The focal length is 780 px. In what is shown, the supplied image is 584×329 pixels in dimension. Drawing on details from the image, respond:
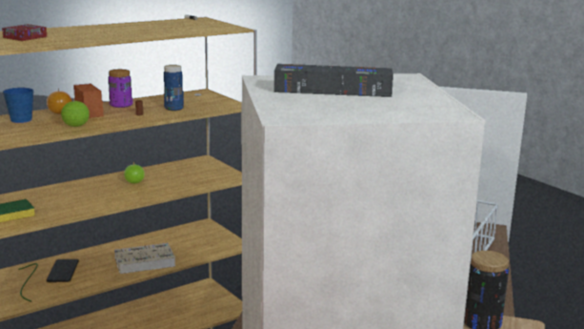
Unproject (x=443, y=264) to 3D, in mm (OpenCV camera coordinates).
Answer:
(225, 149, 1149)

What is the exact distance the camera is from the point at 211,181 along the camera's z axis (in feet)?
8.25

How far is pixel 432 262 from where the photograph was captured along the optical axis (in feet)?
3.76

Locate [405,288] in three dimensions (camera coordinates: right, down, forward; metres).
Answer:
(0.169, 0.184, 1.153)

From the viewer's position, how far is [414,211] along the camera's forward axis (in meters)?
1.11

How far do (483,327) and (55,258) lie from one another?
1488 mm

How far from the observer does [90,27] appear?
2.35 meters

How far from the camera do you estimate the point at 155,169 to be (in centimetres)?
261.7

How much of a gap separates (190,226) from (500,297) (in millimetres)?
1459

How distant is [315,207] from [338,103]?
0.562 ft

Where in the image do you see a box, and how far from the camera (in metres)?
[333, 80], 1.201 metres

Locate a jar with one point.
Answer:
(486, 291)

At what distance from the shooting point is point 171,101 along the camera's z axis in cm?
238.2

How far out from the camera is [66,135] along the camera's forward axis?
6.994 feet

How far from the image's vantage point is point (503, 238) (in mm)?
2016

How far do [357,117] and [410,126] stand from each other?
0.07m
